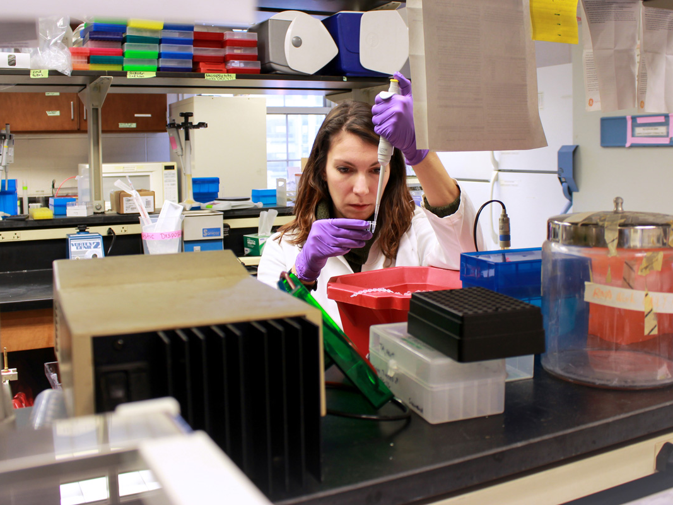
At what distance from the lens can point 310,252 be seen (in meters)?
1.82

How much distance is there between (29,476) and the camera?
0.38 meters

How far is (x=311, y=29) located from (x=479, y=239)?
1871 millimetres

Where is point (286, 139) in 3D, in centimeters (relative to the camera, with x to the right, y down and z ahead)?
(-55, -125, 662)

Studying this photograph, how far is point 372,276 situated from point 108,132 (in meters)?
4.68

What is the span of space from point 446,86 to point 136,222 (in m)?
2.50

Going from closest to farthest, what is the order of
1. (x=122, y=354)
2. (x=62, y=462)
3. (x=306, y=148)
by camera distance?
1. (x=62, y=462)
2. (x=122, y=354)
3. (x=306, y=148)

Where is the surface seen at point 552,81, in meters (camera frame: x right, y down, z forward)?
(1.31, -1.03, 3.59)

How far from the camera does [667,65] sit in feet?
4.54

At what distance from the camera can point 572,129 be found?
3.43m

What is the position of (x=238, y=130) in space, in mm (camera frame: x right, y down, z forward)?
(-787, -983, 4794)

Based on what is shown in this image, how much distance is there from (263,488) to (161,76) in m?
2.76

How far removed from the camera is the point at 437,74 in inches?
40.3

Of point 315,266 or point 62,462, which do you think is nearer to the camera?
point 62,462

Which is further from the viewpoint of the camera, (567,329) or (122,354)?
(567,329)

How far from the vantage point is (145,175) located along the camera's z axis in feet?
13.8

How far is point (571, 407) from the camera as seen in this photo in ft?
2.77

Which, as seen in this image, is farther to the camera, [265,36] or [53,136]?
[53,136]

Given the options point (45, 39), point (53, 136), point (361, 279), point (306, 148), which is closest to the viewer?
point (361, 279)

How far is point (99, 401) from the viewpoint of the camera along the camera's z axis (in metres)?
0.57

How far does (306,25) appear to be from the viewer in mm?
3101

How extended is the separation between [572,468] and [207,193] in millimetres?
3353

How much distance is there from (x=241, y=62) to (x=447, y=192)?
1884 mm
